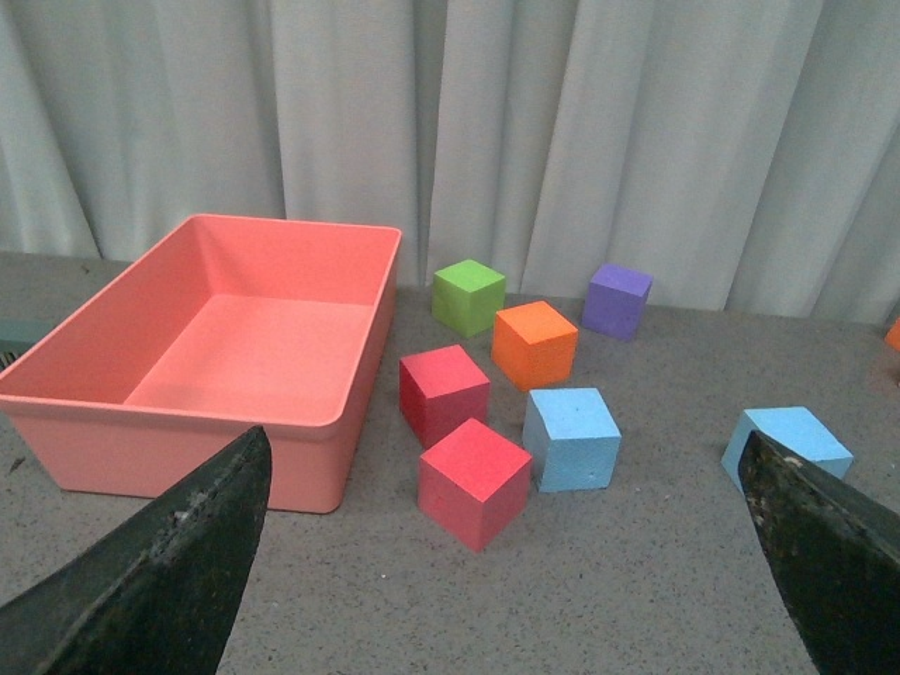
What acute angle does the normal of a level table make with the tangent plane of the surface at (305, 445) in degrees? 8
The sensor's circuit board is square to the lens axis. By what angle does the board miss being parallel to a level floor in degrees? 57
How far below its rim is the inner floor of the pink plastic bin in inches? 4.0
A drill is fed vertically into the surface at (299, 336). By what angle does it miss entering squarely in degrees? 1
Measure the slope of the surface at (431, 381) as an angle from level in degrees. 1
